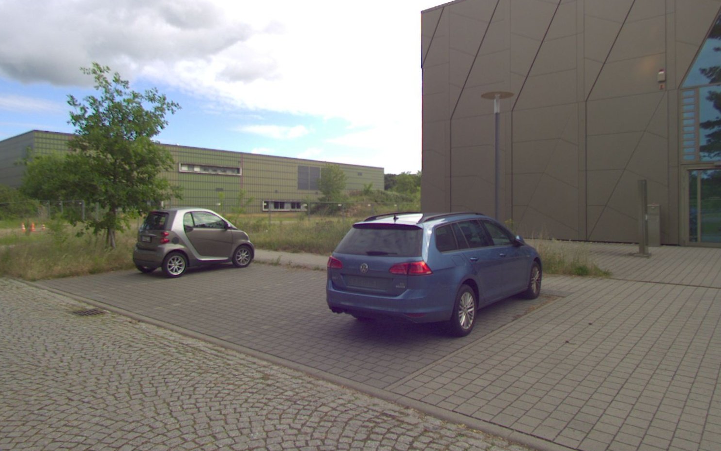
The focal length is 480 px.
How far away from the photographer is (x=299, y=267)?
1230 centimetres

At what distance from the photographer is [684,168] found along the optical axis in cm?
1526

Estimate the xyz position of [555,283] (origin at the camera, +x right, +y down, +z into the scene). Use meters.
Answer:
(3.81, 1.10, 9.55)

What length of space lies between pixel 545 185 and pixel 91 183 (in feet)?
49.3

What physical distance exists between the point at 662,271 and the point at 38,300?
12660mm

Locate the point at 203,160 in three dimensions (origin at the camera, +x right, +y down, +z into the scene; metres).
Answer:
(-23.84, -9.63, 72.93)

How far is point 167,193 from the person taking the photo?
14708 millimetres

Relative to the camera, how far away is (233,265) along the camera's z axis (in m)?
12.5

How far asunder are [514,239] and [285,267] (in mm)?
6697

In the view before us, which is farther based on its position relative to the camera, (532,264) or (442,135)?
(442,135)

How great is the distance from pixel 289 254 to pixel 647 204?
38.8ft

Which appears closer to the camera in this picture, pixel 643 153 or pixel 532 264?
pixel 532 264

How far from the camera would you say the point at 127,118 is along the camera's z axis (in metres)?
13.7

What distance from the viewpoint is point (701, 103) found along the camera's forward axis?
1495 centimetres

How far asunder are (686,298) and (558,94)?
38.1 ft

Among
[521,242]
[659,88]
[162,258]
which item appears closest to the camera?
[521,242]

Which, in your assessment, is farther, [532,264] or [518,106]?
[518,106]

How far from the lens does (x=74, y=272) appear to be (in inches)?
457

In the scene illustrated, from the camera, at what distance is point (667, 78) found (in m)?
15.5

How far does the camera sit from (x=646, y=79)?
1584 cm

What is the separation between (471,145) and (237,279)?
41.1 feet

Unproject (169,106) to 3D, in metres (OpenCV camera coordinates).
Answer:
(-5.67, -3.42, 14.15)

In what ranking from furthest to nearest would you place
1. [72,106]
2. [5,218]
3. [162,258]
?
[5,218] → [72,106] → [162,258]
